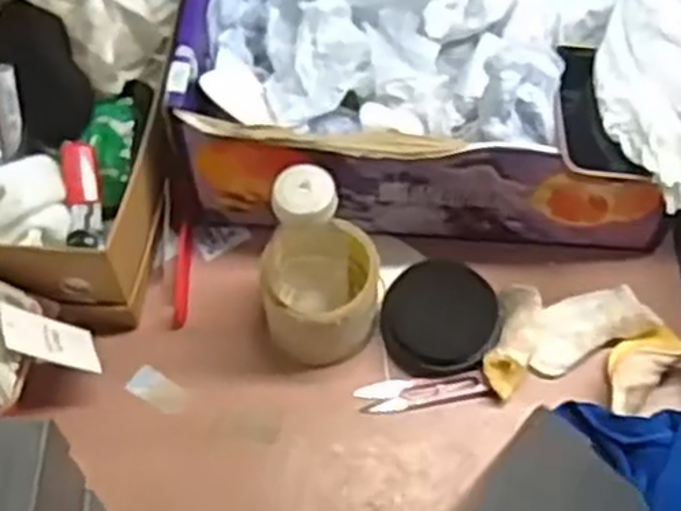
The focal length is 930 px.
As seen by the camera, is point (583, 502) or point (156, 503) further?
point (156, 503)

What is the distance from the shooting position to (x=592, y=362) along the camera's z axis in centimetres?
72.6

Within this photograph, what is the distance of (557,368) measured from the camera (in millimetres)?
721

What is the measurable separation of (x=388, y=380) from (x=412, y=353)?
0.099 ft

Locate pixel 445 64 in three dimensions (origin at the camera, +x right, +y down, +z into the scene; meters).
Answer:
(0.088, -0.159, 0.785)

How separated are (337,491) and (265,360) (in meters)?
0.13

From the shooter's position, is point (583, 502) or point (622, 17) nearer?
point (583, 502)

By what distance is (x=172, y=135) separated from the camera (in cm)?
71.0

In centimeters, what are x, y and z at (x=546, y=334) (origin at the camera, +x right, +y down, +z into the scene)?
(16.0, 6.1, 71.6)

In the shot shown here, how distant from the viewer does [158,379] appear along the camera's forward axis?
2.416 feet

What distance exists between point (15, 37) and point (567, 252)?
0.50 metres

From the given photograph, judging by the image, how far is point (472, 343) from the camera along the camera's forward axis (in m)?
0.73

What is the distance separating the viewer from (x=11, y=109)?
72.5cm

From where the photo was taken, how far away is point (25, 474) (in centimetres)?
50.1

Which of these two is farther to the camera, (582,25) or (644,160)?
(582,25)

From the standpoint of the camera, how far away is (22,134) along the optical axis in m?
0.75

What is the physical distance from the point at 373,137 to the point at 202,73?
151 millimetres

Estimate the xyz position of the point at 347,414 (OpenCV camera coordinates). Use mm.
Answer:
(6, 124, 725)

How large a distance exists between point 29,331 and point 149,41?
277 millimetres

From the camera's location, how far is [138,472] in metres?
0.69

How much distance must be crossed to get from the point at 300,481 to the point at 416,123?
283 millimetres

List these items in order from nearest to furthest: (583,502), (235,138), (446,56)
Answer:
(583,502) → (235,138) → (446,56)

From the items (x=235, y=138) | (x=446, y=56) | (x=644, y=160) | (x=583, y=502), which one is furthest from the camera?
(x=446, y=56)
